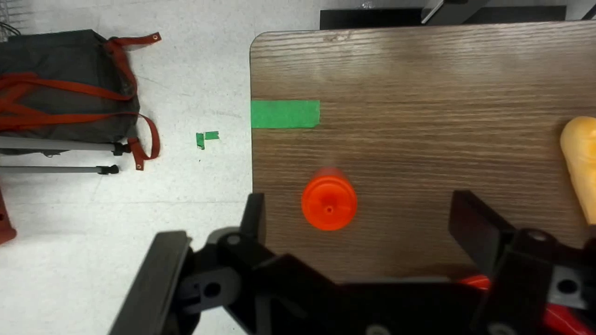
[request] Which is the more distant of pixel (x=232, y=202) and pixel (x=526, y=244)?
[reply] Pixel (x=232, y=202).
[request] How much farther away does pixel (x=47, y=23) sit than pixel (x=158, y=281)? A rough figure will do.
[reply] 945 mm.
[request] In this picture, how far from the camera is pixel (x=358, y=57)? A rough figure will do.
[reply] 283 mm.
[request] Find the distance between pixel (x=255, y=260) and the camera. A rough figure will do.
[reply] 100 mm.
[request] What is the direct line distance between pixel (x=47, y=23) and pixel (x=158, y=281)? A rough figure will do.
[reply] 1280 mm.
